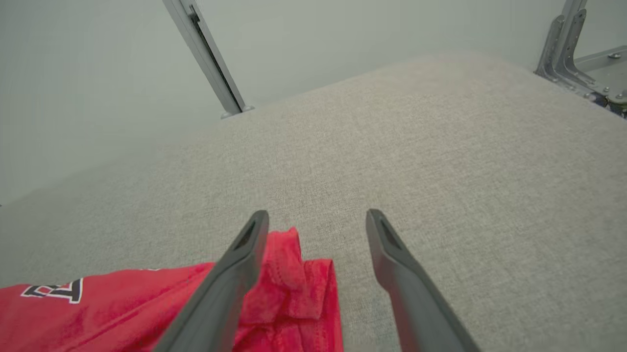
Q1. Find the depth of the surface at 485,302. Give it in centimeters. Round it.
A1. 14 cm

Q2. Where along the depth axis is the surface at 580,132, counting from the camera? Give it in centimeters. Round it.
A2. 20 cm

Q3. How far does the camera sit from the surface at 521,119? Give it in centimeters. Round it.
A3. 22 cm

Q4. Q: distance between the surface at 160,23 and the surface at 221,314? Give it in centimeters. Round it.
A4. 73 cm

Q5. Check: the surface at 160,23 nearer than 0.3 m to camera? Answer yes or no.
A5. no

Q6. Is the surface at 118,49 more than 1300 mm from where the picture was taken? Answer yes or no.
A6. no

